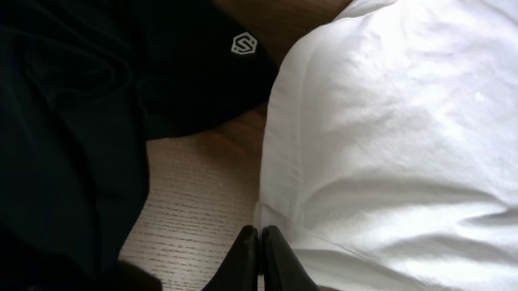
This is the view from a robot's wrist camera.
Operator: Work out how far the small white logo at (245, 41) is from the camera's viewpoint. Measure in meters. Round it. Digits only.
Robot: 0.19
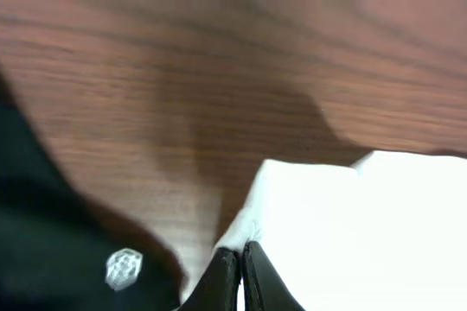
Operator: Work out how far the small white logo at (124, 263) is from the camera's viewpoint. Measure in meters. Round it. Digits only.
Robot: 0.15
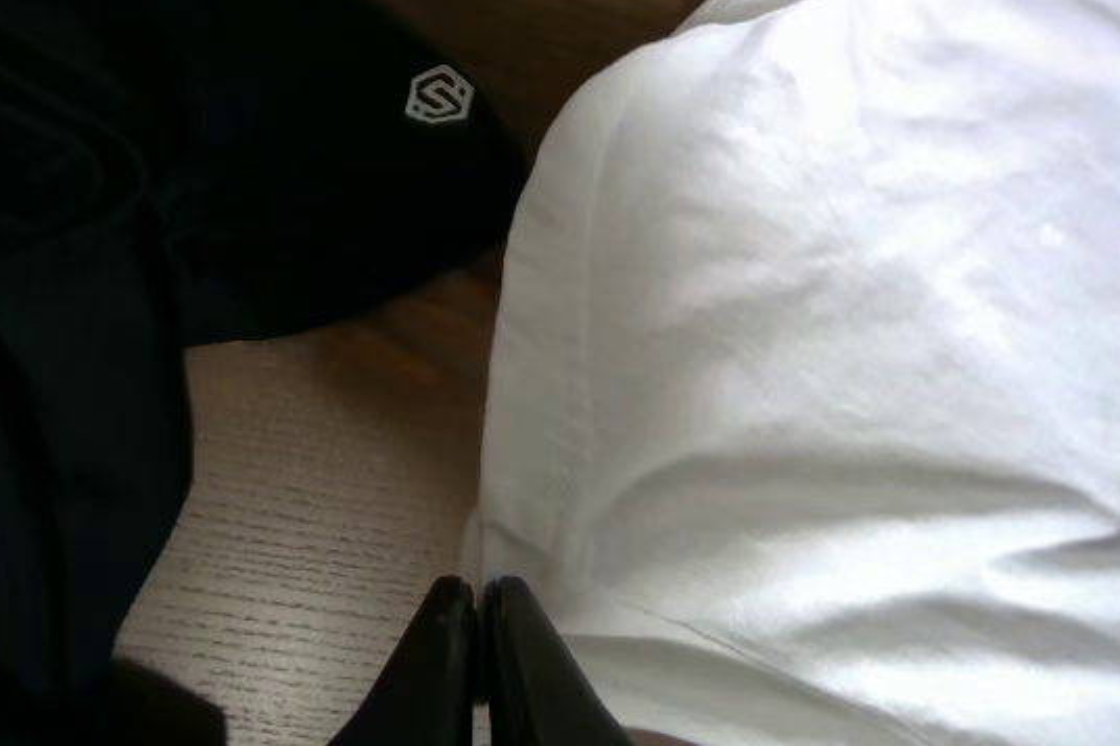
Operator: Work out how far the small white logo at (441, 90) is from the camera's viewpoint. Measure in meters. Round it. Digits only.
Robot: 0.19
